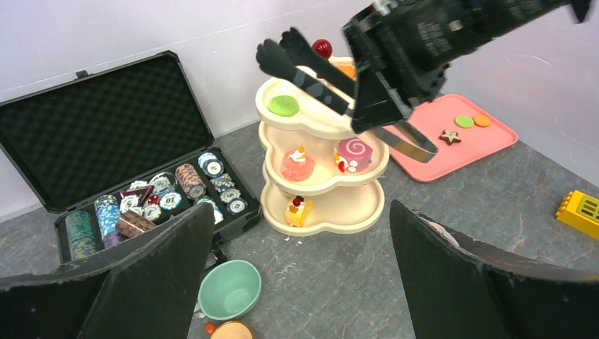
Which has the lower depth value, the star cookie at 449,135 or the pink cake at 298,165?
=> the pink cake
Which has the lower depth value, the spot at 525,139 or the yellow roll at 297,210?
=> the yellow roll at 297,210
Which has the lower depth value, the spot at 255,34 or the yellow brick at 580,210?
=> the yellow brick at 580,210
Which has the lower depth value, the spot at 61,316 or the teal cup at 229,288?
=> the spot at 61,316
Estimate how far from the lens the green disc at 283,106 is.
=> 44.5 cm
